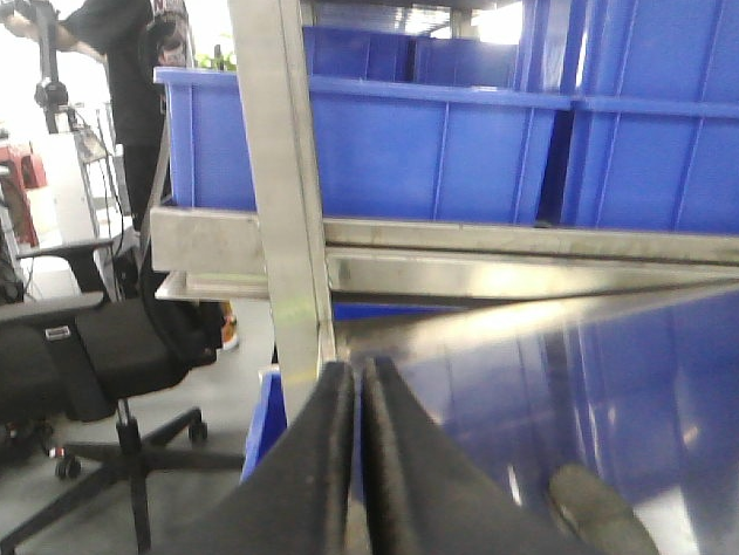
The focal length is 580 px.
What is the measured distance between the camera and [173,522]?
1517 mm

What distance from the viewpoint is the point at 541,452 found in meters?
0.40

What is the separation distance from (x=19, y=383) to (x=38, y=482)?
0.74 metres

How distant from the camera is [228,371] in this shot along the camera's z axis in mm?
2238

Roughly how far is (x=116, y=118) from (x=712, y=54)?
1946mm

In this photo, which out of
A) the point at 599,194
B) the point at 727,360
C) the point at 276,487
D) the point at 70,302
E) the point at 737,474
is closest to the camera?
the point at 276,487

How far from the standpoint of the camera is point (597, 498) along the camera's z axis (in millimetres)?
345

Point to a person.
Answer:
[125, 67]

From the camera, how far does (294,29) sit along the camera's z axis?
537 millimetres

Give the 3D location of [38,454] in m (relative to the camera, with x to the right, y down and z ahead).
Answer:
(-1.050, 0.562, 1.839)

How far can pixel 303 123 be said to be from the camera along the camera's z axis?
57.0 centimetres

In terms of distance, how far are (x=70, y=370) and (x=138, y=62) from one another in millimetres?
1380

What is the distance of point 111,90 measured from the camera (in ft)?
6.65

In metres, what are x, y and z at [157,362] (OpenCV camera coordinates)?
(-0.451, 0.181, 1.231)

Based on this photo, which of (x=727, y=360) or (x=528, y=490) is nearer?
(x=528, y=490)

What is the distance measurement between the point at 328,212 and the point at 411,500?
633 mm

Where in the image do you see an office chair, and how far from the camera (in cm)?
[77,348], 111.8 cm

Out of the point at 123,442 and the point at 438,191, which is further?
the point at 123,442

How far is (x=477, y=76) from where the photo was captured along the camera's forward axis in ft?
3.30
